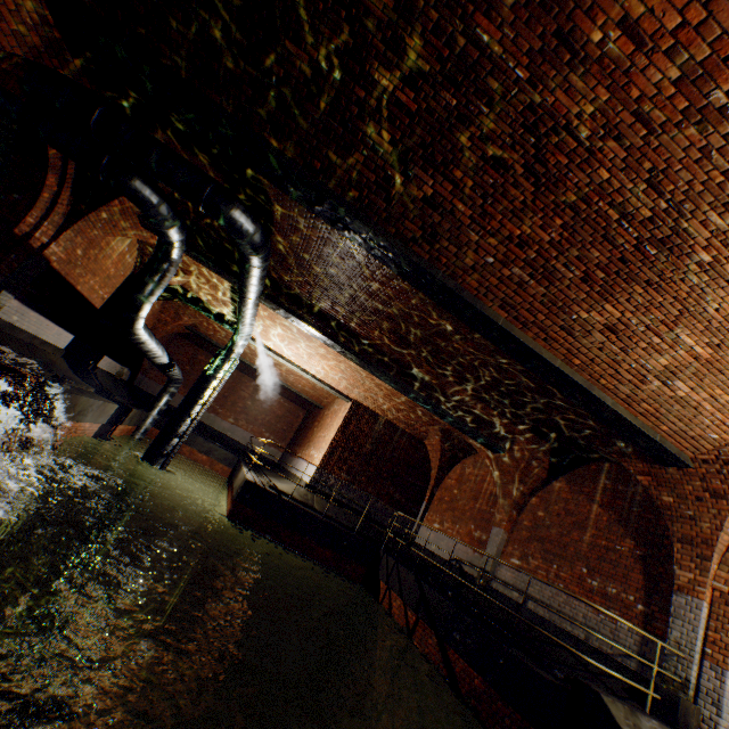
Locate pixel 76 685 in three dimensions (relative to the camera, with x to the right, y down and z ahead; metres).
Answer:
(-6.12, 6.83, 7.76)

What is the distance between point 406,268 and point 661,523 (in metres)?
7.69

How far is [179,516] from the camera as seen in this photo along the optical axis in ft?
62.2

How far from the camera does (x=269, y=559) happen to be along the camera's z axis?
36.1 ft

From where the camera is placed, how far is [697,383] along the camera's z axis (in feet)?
17.7

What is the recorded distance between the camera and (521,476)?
1097 centimetres

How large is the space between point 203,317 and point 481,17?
52.9 ft

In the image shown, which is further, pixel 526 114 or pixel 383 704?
pixel 383 704

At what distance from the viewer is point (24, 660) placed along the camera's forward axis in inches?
305

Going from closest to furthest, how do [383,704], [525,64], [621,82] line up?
1. [621,82]
2. [525,64]
3. [383,704]

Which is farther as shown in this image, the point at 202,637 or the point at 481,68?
the point at 202,637

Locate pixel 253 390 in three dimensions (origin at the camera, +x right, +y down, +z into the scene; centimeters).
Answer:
(-715, 165, 2345)

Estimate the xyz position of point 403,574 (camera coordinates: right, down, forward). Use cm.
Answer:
(111, 595, 1031)

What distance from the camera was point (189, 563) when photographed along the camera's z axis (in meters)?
12.4

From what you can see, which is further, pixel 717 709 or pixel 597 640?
pixel 597 640

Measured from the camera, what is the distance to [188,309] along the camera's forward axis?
658 inches

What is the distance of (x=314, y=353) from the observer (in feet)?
44.0

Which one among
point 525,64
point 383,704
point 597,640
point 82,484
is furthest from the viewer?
point 82,484

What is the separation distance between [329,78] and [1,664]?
12.0m

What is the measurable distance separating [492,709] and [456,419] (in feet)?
20.9

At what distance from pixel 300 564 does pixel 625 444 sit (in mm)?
9455

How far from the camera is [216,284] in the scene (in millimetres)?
12000

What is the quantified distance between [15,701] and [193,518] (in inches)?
494
